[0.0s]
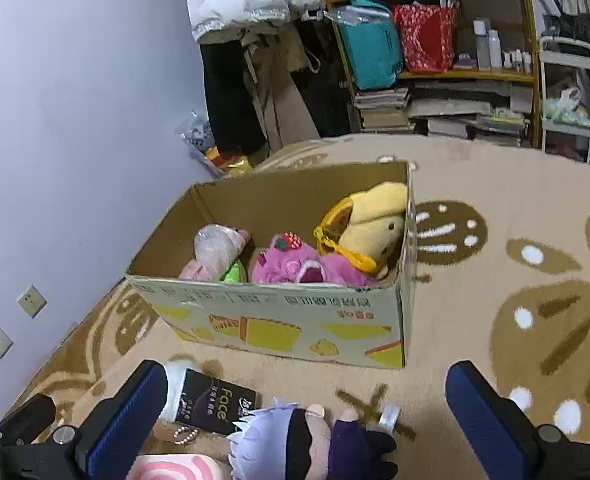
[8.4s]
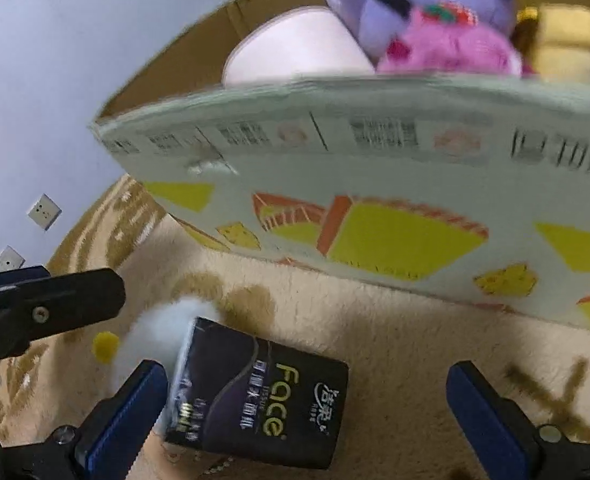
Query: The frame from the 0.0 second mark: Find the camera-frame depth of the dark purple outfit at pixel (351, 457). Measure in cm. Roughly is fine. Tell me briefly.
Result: About 18 cm from the camera.
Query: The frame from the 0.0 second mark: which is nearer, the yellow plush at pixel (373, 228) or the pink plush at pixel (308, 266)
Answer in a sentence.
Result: The pink plush is the nearer one.
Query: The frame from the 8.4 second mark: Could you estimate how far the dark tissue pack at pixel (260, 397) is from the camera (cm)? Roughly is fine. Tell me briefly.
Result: Somewhere near 10 cm.
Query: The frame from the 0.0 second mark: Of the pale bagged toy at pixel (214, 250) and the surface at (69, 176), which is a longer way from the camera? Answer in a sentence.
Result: The surface at (69, 176) lies farther out.
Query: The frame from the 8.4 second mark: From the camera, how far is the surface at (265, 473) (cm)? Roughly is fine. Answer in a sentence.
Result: It's 12 cm away.
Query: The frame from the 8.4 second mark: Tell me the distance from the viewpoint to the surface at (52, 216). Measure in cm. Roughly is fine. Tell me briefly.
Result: Roughly 86 cm from the viewpoint.
